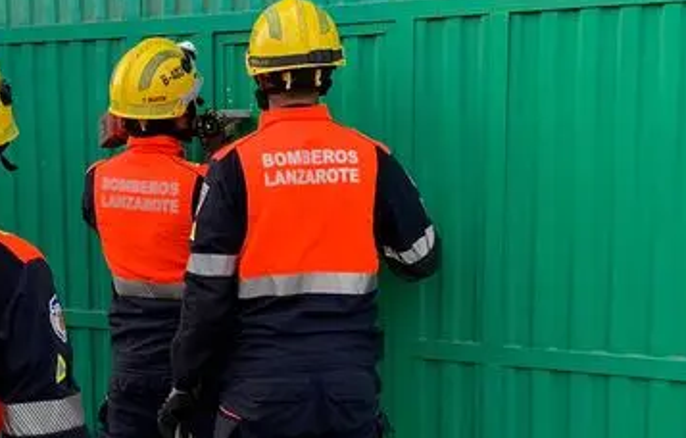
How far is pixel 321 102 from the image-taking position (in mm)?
4070

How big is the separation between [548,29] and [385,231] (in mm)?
736

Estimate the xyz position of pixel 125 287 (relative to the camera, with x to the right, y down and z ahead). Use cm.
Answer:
(-70, 22, 424)

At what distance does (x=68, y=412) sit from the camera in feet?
8.22

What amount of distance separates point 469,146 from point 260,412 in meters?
1.02

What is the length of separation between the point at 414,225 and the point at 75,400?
4.89ft

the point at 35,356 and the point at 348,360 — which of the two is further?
the point at 348,360

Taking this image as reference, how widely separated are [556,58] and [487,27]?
0.22 metres

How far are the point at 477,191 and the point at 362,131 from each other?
43 cm

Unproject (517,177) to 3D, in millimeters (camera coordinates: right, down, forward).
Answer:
(504, -116, 3968)

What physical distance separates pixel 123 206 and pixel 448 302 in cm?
106

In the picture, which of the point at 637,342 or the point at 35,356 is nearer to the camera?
the point at 35,356

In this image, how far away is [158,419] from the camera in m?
4.12

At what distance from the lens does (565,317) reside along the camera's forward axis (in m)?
3.94

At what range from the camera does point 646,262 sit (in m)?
3.82

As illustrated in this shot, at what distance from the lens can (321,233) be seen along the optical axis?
3.72m

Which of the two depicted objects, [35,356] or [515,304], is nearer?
[35,356]

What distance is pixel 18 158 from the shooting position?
16.1 feet

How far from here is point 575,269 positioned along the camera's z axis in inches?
154

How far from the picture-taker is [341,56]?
3.79m

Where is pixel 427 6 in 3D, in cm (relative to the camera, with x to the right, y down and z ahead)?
(24, -63, 406)
